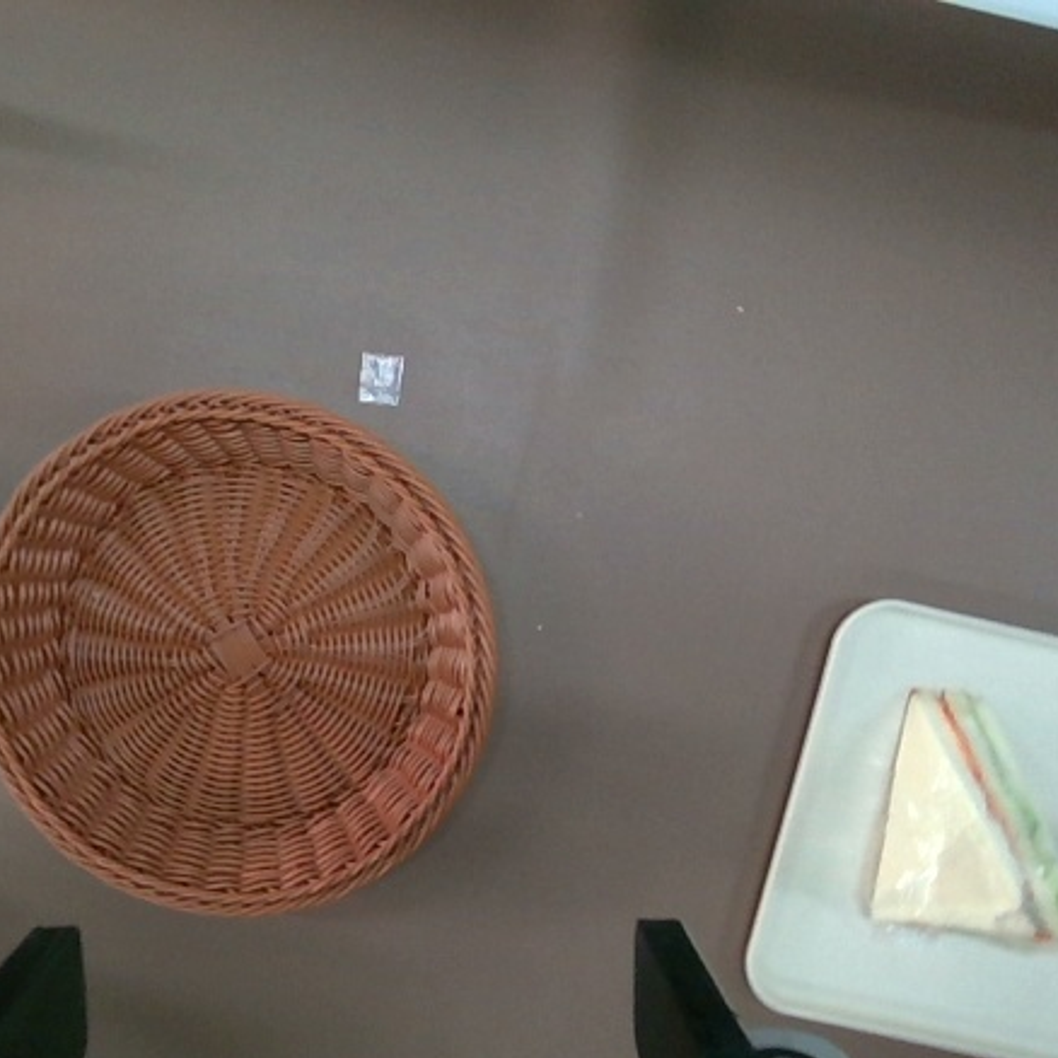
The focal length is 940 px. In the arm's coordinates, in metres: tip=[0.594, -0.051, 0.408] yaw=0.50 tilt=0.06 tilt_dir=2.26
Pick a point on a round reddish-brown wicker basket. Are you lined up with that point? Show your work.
Round reddish-brown wicker basket: at (235, 648)
Going straight down, the gripper lands at: (406, 608)
Offset right in the image ≈ -0.102 m
Offset up in the image ≈ -0.023 m
Image right, in the arm's axes = (cos(yaw), sin(yaw)) = (cos(0.50), sin(0.50)) = (0.878, 0.479)
Image up, in the arm's axes = (-sin(yaw), cos(yaw)) = (-0.479, 0.878)
Move = offset right · image right + offset up · image up = -0.102 · (0.878, 0.479) + (-0.023) · (-0.479, 0.878) = (-0.079, -0.069) m
New position = tip + move = (0.594, -0.051) + (-0.079, -0.069) = (0.515, -0.120) m
Length of the move = √((-0.079)² + (-0.069)²) = 0.105 m
Lined up (within 0.02 m)? 0.105 ≥ 0.02, so no
